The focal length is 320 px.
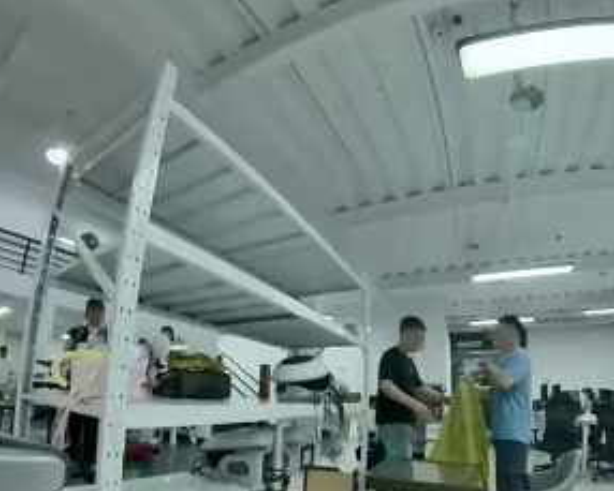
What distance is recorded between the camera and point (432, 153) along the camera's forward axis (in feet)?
8.818

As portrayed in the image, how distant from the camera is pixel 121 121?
0.955 m

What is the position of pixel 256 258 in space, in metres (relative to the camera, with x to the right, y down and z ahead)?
(-0.294, 0.070, 1.914)

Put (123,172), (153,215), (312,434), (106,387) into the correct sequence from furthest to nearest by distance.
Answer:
(312,434)
(153,215)
(123,172)
(106,387)

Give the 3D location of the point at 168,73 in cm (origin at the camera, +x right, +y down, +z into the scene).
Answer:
(-37.3, -52.0, 88.6)

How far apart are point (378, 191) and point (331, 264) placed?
4.700 ft

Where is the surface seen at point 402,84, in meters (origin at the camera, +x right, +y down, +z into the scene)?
(0.619, -1.036, 2.111)

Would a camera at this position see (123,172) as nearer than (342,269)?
Yes

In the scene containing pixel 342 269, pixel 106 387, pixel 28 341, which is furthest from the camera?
pixel 342 269

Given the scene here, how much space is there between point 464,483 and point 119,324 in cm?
165.0

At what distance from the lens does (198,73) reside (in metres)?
1.929

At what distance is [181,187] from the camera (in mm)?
1249

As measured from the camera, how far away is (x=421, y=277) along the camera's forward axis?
4.919m

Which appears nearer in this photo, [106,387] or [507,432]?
[106,387]

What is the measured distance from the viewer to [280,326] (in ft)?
5.331

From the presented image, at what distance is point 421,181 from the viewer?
3027 millimetres

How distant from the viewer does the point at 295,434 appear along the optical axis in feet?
4.878

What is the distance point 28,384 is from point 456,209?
331.5 cm

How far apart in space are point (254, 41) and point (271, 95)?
414 millimetres

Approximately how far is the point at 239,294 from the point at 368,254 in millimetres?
3402

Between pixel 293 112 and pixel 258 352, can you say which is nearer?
pixel 293 112

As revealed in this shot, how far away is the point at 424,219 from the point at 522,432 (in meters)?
2.322

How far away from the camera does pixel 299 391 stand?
1417 millimetres
